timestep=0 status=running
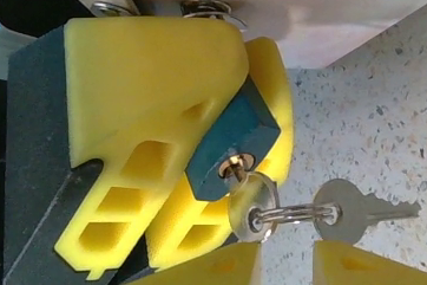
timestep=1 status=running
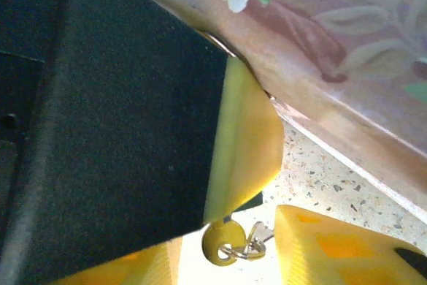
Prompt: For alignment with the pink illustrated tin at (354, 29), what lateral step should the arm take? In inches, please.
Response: Right 0.9 inches.

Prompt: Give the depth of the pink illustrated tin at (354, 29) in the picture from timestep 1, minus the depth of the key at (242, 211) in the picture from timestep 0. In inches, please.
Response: -1.8 inches.

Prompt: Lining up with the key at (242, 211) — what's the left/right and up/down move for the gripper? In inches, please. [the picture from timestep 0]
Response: Left 0.4 inches, up 0.2 inches.

